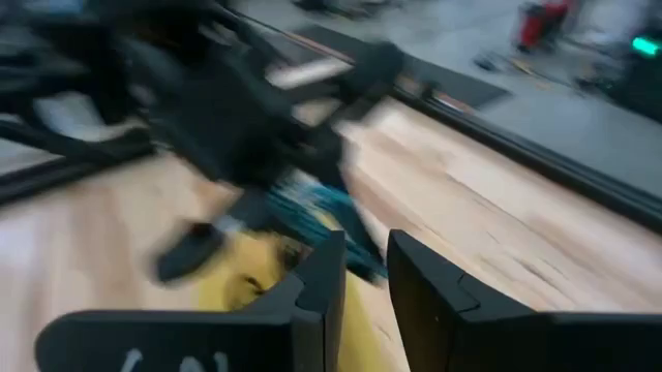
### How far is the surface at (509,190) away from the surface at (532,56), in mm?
3272 mm

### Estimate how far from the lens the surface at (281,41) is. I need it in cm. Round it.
372 cm

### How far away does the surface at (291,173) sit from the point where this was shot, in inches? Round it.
7 in

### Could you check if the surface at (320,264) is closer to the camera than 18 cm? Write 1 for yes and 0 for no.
1

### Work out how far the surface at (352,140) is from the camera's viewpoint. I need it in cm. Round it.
55 cm

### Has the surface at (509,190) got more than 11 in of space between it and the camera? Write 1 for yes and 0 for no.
1

